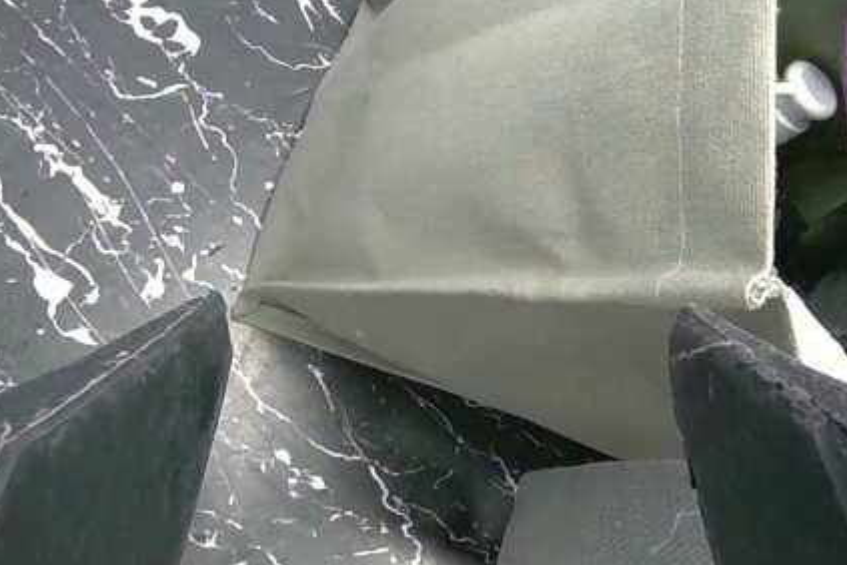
The lateral move that lines the hand up with the strap at (x=603, y=537) is 5.3cm to the right.
Along the tool axis, the strap at (x=603, y=537) sits beyond the tool tip by 0.8cm.
Aligning the TCP with the bag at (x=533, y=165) requires a shift to the right.
